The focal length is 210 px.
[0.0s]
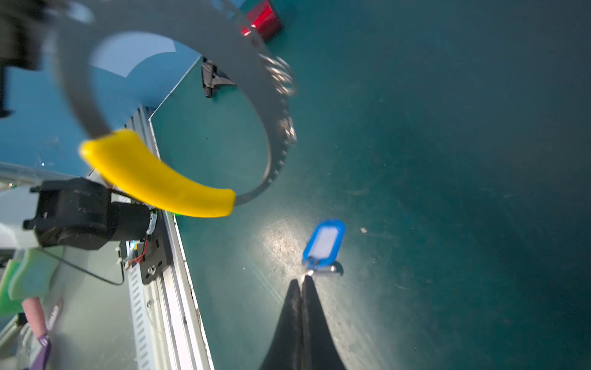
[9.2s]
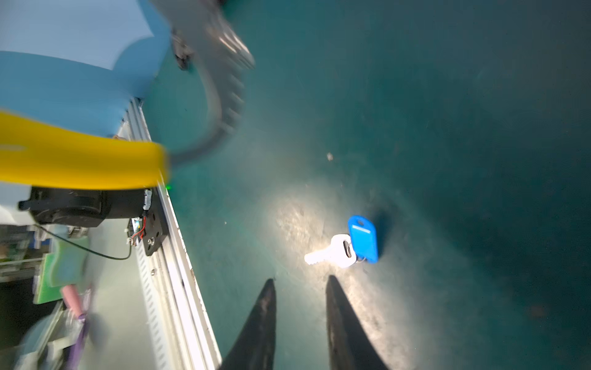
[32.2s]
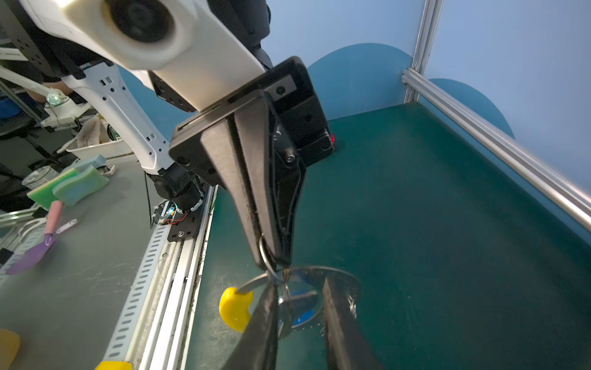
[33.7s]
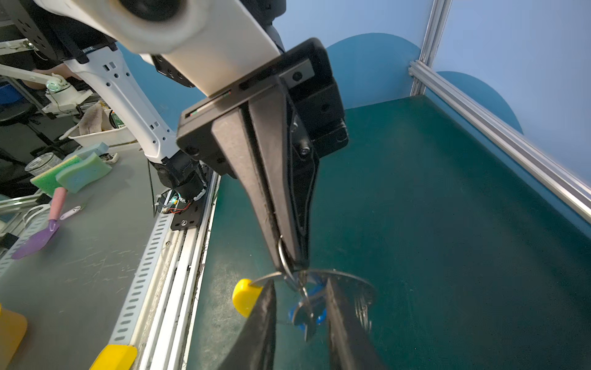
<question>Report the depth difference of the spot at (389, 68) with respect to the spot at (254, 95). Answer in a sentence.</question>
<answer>The depth gap between the spot at (254, 95) and the farther spot at (389, 68) is 60.1 cm.</answer>
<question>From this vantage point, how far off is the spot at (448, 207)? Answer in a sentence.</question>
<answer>The spot at (448, 207) sits 44.2 cm from the camera.</answer>
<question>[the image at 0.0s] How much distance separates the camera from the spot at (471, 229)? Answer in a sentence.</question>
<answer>Measured from the camera, the spot at (471, 229) is 19.1 cm away.</answer>
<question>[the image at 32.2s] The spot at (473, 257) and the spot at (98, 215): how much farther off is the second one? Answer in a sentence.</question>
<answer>The extra depth of the spot at (98, 215) over the spot at (473, 257) is 20.2 cm.</answer>
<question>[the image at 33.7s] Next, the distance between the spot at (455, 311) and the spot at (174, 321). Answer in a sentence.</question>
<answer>The spot at (455, 311) and the spot at (174, 321) sit about 46.8 cm from each other.</answer>
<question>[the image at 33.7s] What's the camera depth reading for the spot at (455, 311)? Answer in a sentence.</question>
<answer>The camera is separated from the spot at (455, 311) by 32.4 cm.</answer>
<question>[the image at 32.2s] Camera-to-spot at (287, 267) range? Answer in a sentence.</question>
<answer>From the lens, the spot at (287, 267) is about 9.9 cm away.</answer>
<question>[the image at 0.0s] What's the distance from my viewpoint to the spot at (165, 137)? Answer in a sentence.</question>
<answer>Relative to the camera, the spot at (165, 137) sits at a depth of 46.0 cm.</answer>
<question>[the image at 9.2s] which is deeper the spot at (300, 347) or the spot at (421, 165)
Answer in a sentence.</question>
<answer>Given the spot at (300, 347) and the spot at (421, 165), the farther one from the lens is the spot at (300, 347).</answer>
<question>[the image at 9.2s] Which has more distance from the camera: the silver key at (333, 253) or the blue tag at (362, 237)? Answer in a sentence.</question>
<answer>Measured from the camera, the farther of the blue tag at (362, 237) and the silver key at (333, 253) is the silver key.</answer>
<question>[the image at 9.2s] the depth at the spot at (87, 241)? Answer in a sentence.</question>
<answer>The depth of the spot at (87, 241) is 58.3 cm.</answer>
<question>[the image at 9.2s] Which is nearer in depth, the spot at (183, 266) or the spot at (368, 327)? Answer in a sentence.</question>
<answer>Between the spot at (183, 266) and the spot at (368, 327), the lens is nearest to the spot at (368, 327).</answer>
